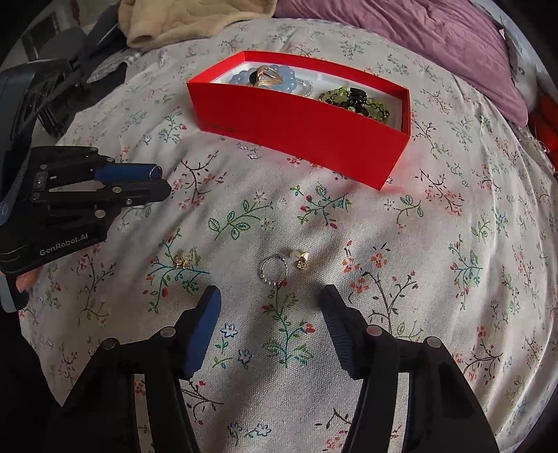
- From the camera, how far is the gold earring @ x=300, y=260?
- 12.8 cm
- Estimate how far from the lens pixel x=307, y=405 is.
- 8.7 cm
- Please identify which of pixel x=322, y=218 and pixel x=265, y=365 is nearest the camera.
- pixel x=265, y=365
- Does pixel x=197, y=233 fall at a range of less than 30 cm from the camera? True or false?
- true
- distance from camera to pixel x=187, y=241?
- 13.7 cm
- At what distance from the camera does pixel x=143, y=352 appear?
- 6.1 cm
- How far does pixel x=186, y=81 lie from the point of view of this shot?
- 24.0 cm
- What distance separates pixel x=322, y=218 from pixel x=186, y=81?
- 28.9 cm
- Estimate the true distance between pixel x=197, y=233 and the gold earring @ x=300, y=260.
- 7.1 cm
